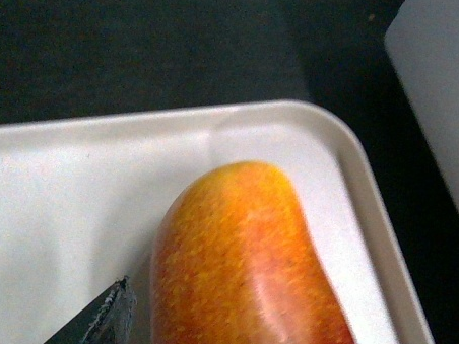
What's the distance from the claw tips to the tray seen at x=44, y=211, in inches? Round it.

About 5 inches straight-line.

